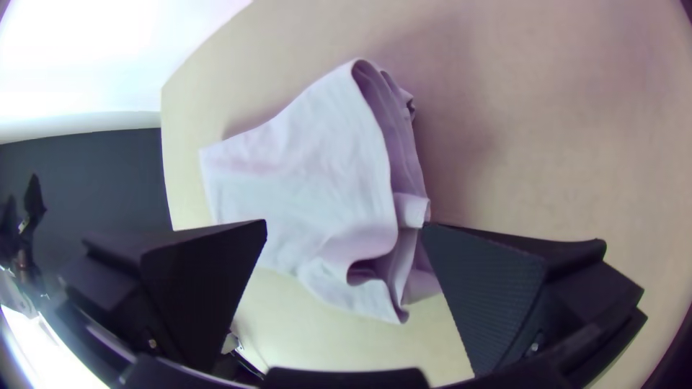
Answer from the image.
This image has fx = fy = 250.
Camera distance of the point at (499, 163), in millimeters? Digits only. 148
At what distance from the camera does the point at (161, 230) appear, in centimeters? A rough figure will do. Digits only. 125
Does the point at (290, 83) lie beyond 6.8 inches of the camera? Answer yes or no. yes
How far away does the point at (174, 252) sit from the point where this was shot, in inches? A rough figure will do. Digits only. 2
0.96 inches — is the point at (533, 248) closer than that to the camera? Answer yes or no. no
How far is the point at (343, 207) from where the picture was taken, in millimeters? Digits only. 166
